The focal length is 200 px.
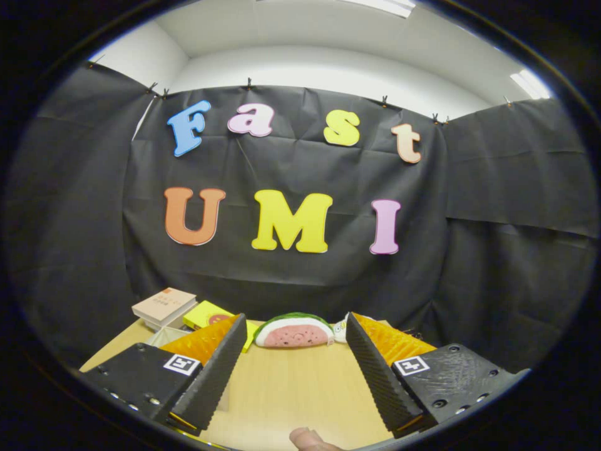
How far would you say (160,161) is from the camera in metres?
0.717

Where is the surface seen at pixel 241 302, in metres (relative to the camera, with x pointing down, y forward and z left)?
(0.380, 0.792, 0.259)

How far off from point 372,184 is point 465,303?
2.634ft

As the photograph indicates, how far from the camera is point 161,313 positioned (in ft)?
1.543

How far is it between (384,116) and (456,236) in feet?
2.519

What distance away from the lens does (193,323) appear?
517mm

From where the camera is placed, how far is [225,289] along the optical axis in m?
0.783

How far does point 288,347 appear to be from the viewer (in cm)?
54.3

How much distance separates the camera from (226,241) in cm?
77.6

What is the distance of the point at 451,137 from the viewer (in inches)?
28.71

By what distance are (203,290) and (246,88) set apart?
1100mm

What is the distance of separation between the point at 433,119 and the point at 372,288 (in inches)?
43.81

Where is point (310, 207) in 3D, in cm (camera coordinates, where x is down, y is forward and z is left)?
(-8.1, 79.9, -4.1)

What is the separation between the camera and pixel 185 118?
2.319 feet

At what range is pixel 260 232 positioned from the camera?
2.580 feet

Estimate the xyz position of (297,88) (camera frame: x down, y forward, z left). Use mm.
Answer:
(-746, 740, 17)

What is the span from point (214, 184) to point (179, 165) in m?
0.213

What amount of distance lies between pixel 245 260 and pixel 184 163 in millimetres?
553
